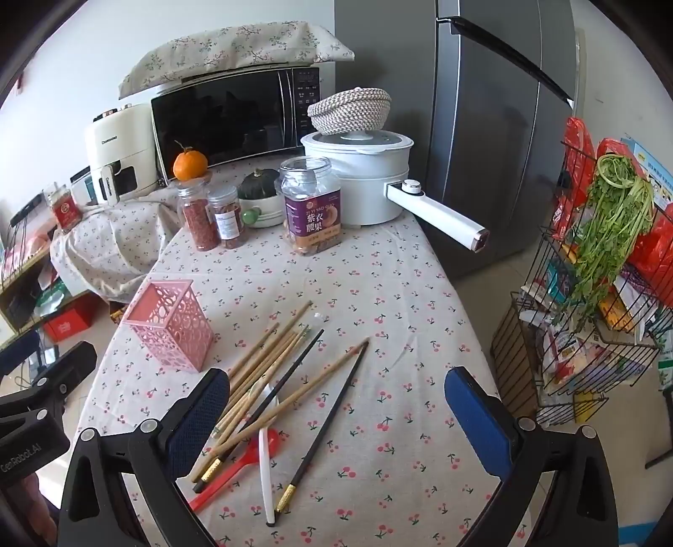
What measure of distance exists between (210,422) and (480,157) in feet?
2.364

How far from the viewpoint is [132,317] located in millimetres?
240

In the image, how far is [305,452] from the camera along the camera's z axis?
23.0cm

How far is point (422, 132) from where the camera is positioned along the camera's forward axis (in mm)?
522

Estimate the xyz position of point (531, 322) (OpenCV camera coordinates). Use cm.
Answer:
(40.4, 5.6, 43.1)

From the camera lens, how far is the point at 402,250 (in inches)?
18.85

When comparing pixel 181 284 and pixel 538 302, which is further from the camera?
pixel 538 302

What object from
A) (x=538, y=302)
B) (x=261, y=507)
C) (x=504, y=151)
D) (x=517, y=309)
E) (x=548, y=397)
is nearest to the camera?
(x=261, y=507)

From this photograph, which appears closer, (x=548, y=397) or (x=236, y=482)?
(x=236, y=482)

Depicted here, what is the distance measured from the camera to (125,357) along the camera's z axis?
30.2 centimetres

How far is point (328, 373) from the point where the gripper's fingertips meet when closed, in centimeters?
17.6

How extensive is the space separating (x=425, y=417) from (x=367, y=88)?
1.780 ft

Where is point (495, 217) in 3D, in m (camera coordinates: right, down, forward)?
(0.518, -0.258, 0.712)

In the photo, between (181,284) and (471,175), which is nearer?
(181,284)

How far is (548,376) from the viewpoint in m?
0.339

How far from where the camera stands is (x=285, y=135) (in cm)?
59.5

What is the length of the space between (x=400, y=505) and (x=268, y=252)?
45.5cm

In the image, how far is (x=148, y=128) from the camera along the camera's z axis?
0.473 meters

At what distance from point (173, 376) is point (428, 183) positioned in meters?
0.669

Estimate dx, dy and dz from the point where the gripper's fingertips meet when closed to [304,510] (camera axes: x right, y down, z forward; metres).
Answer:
(-0.033, 0.166, 0.052)

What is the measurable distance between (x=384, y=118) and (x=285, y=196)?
26.8 cm

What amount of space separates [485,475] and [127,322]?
428mm

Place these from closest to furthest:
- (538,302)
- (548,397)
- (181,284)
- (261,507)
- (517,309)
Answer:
(261,507)
(181,284)
(548,397)
(538,302)
(517,309)

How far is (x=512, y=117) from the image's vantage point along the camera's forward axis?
1.529 ft

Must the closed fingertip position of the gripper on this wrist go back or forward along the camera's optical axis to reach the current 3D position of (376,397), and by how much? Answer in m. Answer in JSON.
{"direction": "forward", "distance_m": 0.147}

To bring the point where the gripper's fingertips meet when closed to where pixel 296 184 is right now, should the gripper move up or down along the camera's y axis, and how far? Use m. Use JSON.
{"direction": "up", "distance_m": 0.216}

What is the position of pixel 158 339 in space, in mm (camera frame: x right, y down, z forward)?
(-211, 51, 248)
